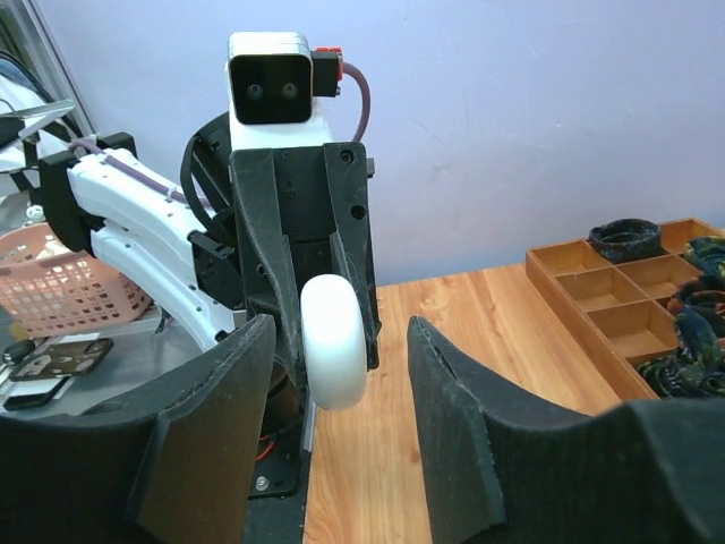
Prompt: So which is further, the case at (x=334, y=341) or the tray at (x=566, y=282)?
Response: the tray

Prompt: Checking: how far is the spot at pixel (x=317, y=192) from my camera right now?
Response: 23.3 cm

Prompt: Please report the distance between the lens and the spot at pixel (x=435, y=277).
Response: 75.7 cm

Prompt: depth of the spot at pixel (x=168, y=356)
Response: 70.5 cm

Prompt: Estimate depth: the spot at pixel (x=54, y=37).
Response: 60.7 cm

